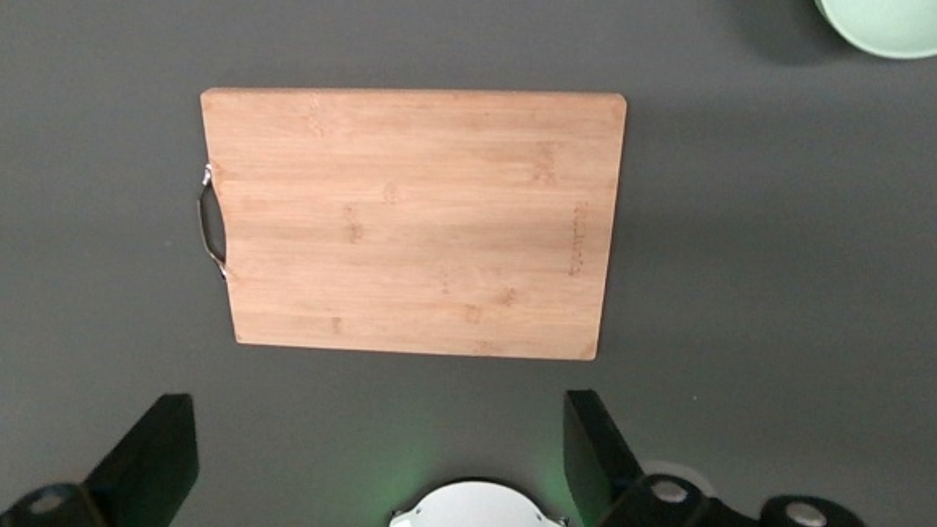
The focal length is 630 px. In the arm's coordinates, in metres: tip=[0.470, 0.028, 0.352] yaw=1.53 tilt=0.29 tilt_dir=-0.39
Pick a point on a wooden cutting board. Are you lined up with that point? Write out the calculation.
Wooden cutting board: pixel (400, 220)
Going straight down, the gripper lands at: (451, 115)
Gap right in the picture ~ -0.042 m
Gap up in the picture ~ -0.089 m
Picture right, in the arm's axes = (cos(yaw), sin(yaw)) = (cos(1.53), sin(1.53)) = (0.041, 0.999)
Picture up, in the arm's axes = (-sin(yaw), cos(yaw)) = (-0.999, 0.041)
Move = gap right * picture right + gap up * picture up = -0.042 * (0.041, 0.999) + (-0.089) * (-0.999, 0.041) = (0.087, -0.046) m
Target = tip + move = (0.470, 0.028) + (0.087, -0.046) = (0.557, -0.018) m
Length of the move = sqrt(0.087**2 + (-0.046)**2) = 0.098 m
Lined up (within 0.02 m)? 0.098 >= 0.02, so no
